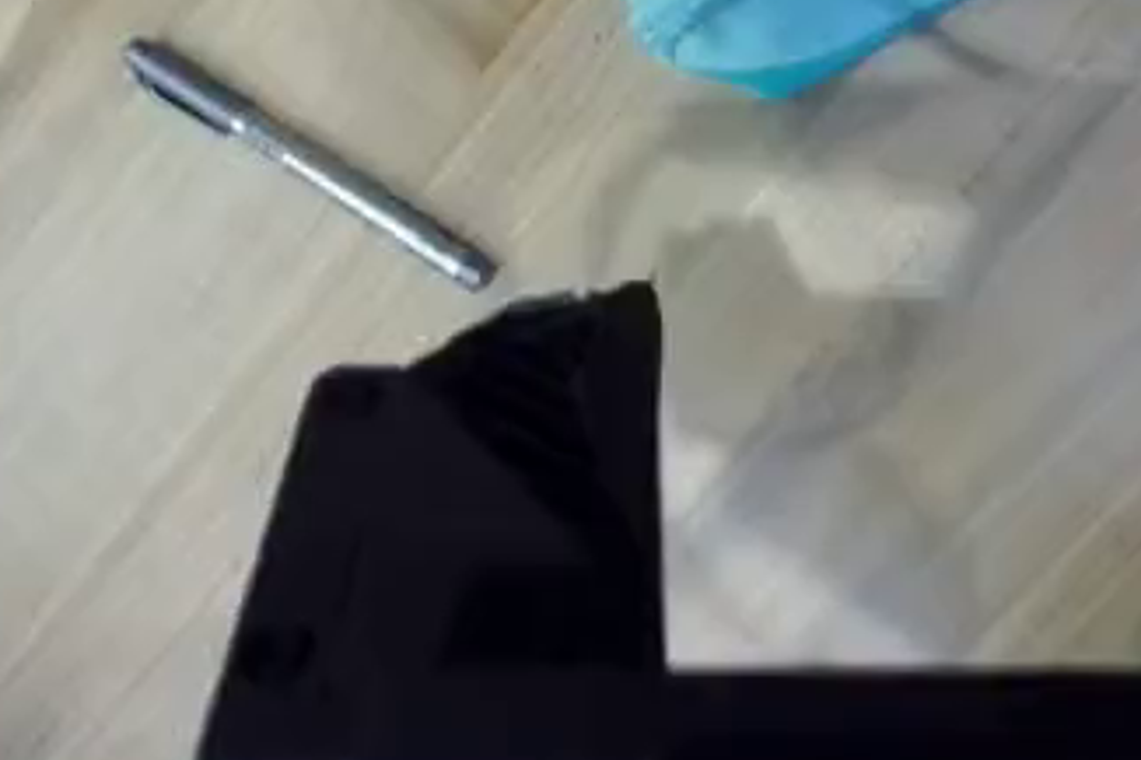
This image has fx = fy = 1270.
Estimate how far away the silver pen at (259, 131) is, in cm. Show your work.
Real size ≈ 14.3 cm
Edges: (126, 48), (491, 277)
Size in the image = √((491 − 126)² + (277 − 48)²) = 431 px
Depth = focal length × real size ÷ size in the image = 1270 × 14.3 ÷ 431 = 42.1 cm
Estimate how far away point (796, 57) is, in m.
0.363
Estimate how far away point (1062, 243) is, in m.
0.375
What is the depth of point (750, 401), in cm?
39.2
